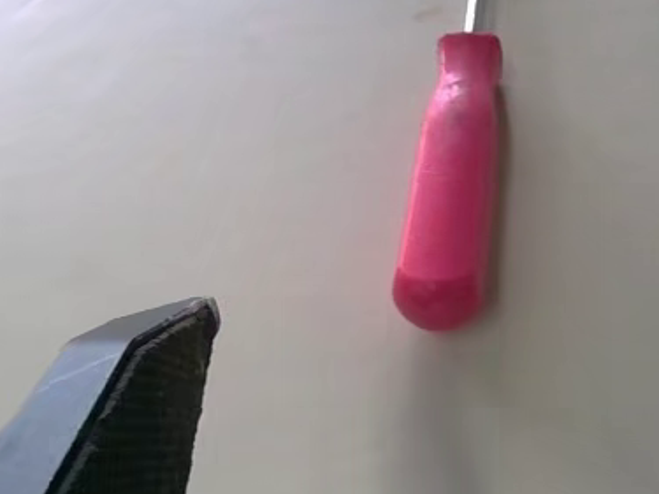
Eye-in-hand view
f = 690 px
**How far off is the red-handled screwdriver near (448, 188) from whoever took this picture? Report lengths in centimetres.**
about 15.9 cm

**Figure out whether pixel (447, 171) or pixel (94, 459) is nearer the camera.**
pixel (94, 459)

**Not the pixel distance, the real one: how far is the red-handled screwdriver near (448, 188) from pixel (58, 67)? Report lengths in centimetres.**
about 16.0 cm

**which one is more distant pixel (190, 139) or pixel (58, 67)**
pixel (58, 67)

**So how far away from us is pixel (475, 50) in this picture? Report lengths in centimetres.**
about 18.5 cm

**Tell me how far into the scene pixel (506, 129) sits, measured from the camera. Report lengths in centimetres.**
about 18.8 cm

